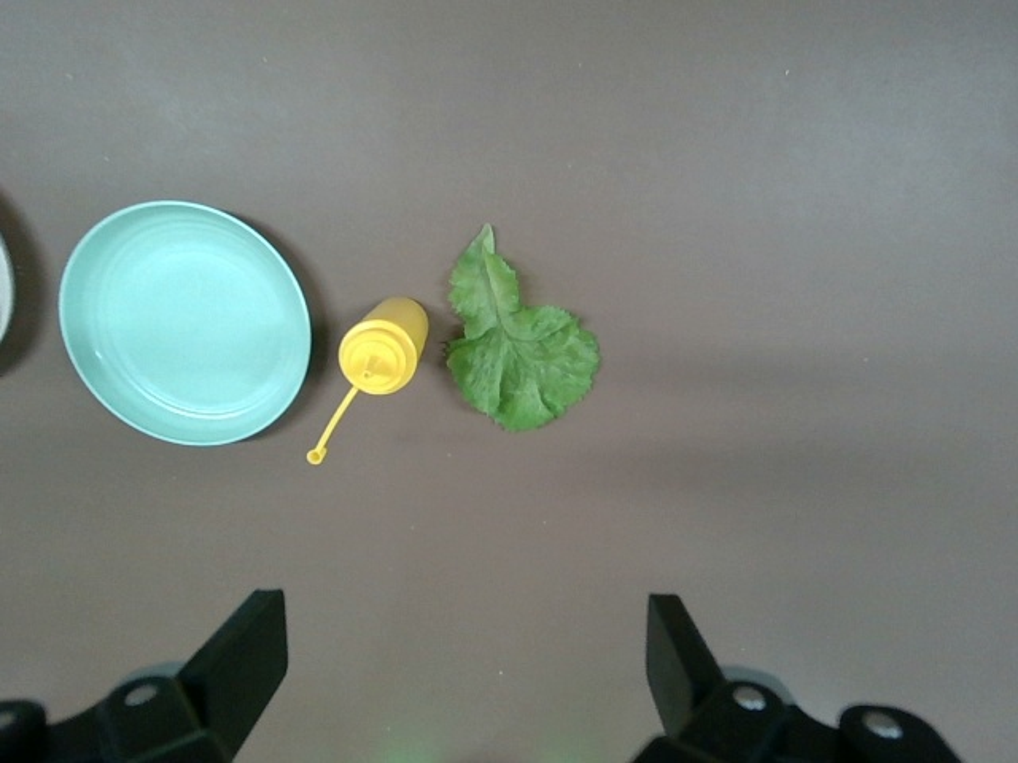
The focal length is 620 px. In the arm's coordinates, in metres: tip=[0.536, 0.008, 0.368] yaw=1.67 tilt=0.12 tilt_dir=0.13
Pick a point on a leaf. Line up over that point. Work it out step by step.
Leaf: pixel (520, 361)
Spot straight below the gripper: (493, 357)
Gap right in the image ≈ 0.023 m
Gap up in the image ≈ -0.005 m
Image right, in the arm's axes = (cos(yaw), sin(yaw)) = (cos(1.67), sin(1.67)) = (-0.099, 0.995)
Image up, in the arm's axes = (-sin(yaw), cos(yaw)) = (-0.995, -0.099)
Move = gap right × image right + gap up × image up = 0.023 × (-0.099, 0.995) + (-0.005) × (-0.995, -0.099) = (0.003, 0.023) m
Target = tip + move = (0.536, 0.008) + (0.003, 0.023) = (0.539, 0.031) m
Distance to move = √(0.003² + 0.023²) = 0.023 m
Lined up before moving (within 0.02 m)? 0.023 ≥ 0.02, so no
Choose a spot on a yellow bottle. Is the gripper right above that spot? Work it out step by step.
Yellow bottle: pixel (379, 350)
Spot straight below the gripper: (493, 357)
Gap right in the image ≈ -0.064 m
Gap up in the image ≈ 0.032 m
Image right, in the arm's axes = (cos(yaw), sin(yaw)) = (cos(1.67), sin(1.67)) = (-0.099, 0.995)
Image up, in the arm's axes = (-sin(yaw), cos(yaw)) = (-0.995, -0.099)
Move = gap right × image right + gap up × image up = -0.064 × (-0.099, 0.995) + 0.032 × (-0.995, -0.099) = (-0.026, -0.067) m
Target = tip + move = (0.536, 0.008) + (-0.026, -0.067) = (0.510, -0.059) m
Distance to move = √((-0.026)² + (-0.067)²) = 0.072 m
Lined up (within 0.02 m)? 0.072 ≥ 0.02, so no
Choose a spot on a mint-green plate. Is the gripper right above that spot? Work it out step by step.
Mint-green plate: pixel (185, 326)
Spot straight below the gripper: (493, 357)
Gap right in the image ≈ -0.256 m
Gap up in the image ≈ 0.027 m
Image right, in the arm's axes = (cos(yaw), sin(yaw)) = (cos(1.67), sin(1.67)) = (-0.099, 0.995)
Image up, in the arm's axes = (-sin(yaw), cos(yaw)) = (-0.995, -0.099)
Move = gap right × image right + gap up × image up = -0.256 × (-0.099, 0.995) + 0.027 × (-0.995, -0.099) = (-0.002, -0.257) m
Target = tip + move = (0.536, 0.008) + (-0.002, -0.257) = (0.534, -0.249) m
Distance to move = √((-0.002)² + (-0.257)²) = 0.257 m
Lined up (within 0.02 m)? 0.257 ≥ 0.02, so no
